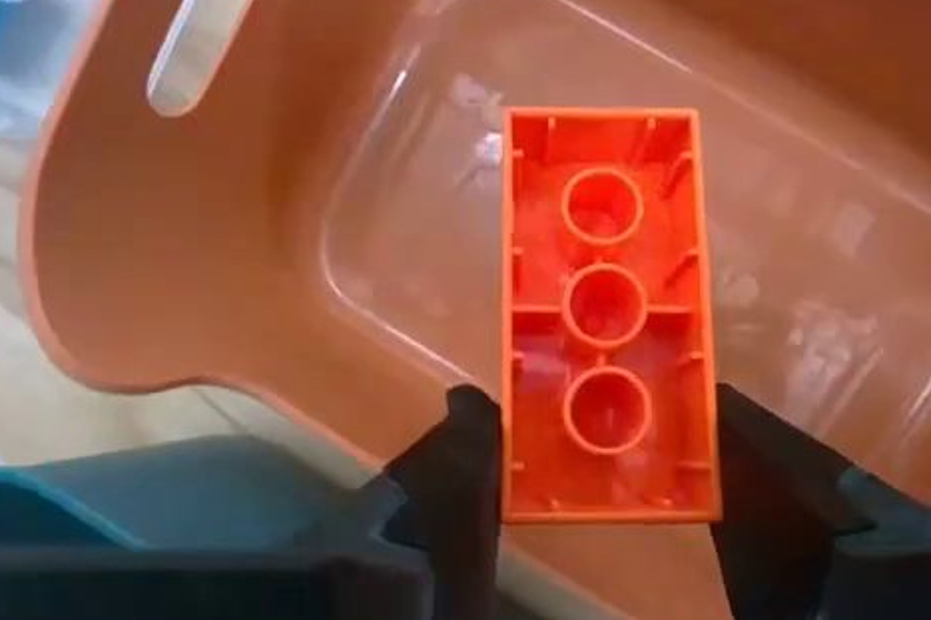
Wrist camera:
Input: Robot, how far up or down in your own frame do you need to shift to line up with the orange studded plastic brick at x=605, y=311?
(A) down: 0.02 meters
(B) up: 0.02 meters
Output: B
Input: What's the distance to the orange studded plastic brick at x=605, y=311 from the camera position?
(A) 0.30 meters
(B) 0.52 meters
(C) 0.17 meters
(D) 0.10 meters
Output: D
